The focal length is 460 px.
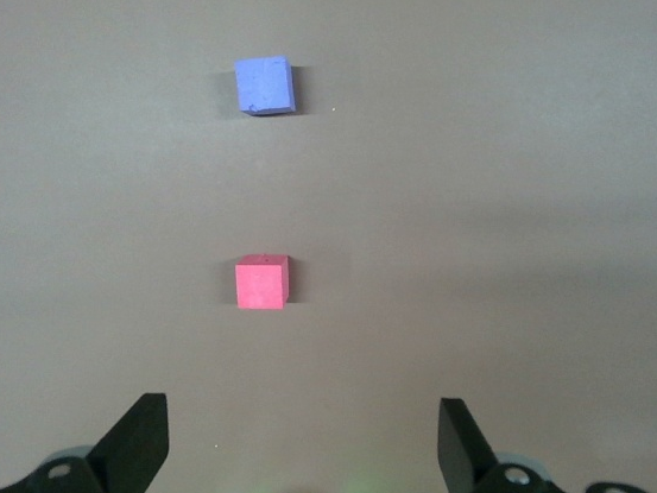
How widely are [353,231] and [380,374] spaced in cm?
21.8

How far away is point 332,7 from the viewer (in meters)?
0.582

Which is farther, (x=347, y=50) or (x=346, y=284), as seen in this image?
(x=346, y=284)

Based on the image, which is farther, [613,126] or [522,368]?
[522,368]

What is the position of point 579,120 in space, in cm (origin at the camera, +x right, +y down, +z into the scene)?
(32.8, -16.5, 59.6)

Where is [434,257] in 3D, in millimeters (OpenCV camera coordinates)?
(147, 15, 639)

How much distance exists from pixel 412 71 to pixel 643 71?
0.965ft

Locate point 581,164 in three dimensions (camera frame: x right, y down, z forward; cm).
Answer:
(33.7, -10.9, 60.6)

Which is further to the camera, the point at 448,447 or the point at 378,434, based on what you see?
the point at 378,434

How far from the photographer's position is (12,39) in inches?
23.85

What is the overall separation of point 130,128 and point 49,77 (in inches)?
4.88

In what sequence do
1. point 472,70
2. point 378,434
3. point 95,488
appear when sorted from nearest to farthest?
point 95,488 < point 472,70 < point 378,434

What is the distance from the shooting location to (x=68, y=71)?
611 mm

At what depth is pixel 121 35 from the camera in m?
0.599

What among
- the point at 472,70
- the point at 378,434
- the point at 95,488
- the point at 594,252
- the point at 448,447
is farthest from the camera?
the point at 378,434

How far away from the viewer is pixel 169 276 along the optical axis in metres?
0.660

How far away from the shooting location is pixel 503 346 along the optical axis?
0.660 m

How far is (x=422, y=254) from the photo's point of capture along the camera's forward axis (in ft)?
2.097

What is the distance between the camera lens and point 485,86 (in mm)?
593

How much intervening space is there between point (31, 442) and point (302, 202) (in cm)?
57.6

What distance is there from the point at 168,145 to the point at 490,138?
431mm

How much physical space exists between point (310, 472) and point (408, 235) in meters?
0.399

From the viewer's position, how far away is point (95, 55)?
0.605 meters
